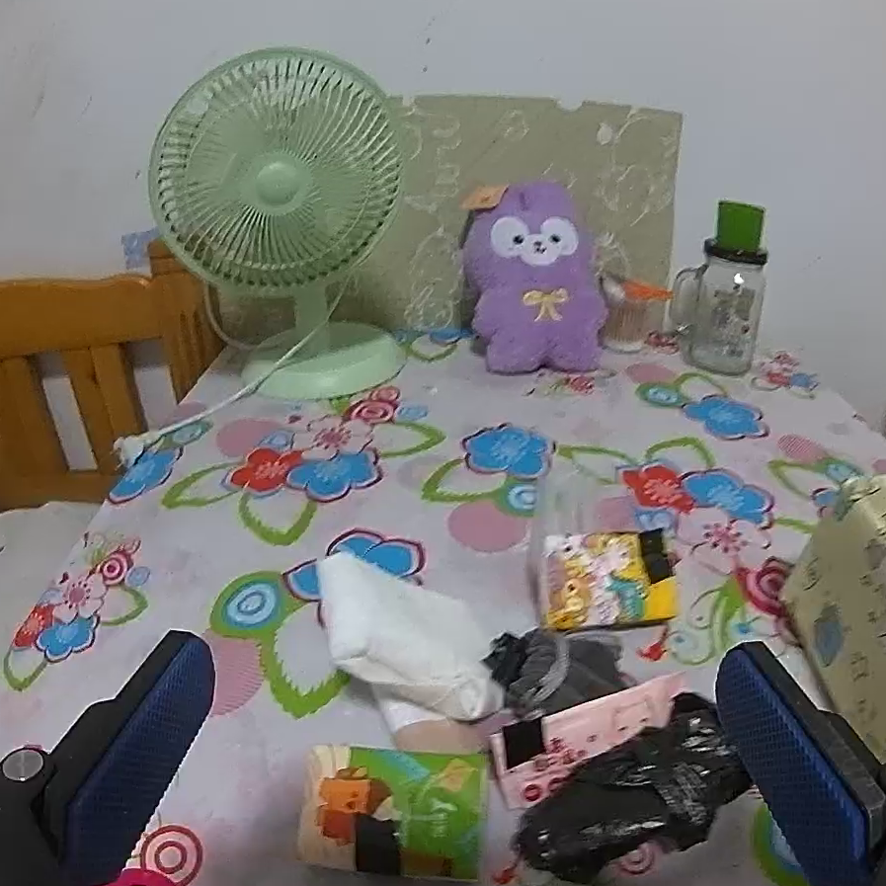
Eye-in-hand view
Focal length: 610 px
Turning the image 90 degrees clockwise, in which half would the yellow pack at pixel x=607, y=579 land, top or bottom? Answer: bottom
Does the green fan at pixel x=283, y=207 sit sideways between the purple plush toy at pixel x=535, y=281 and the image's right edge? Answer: no
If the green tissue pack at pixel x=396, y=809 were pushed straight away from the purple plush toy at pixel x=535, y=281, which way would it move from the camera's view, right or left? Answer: left
